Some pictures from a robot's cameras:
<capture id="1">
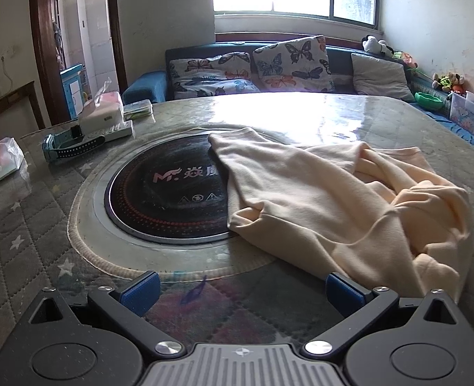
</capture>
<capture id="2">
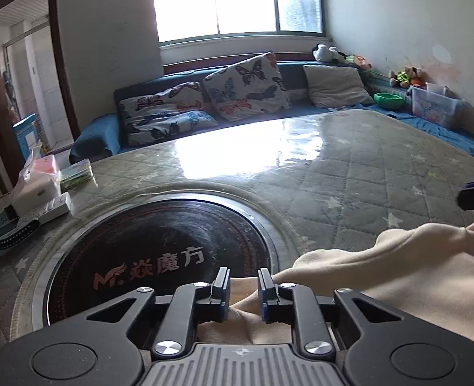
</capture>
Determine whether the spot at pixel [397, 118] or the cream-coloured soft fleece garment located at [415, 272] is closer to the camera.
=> cream-coloured soft fleece garment located at [415, 272]
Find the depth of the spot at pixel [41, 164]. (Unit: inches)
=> 14.3
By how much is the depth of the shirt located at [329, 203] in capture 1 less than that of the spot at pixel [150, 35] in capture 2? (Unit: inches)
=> 56.5
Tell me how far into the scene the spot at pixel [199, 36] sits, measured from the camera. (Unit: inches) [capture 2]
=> 93.9
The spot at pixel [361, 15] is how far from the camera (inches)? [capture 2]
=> 81.4
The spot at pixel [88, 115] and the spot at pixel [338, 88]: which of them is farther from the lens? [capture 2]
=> spot at pixel [338, 88]
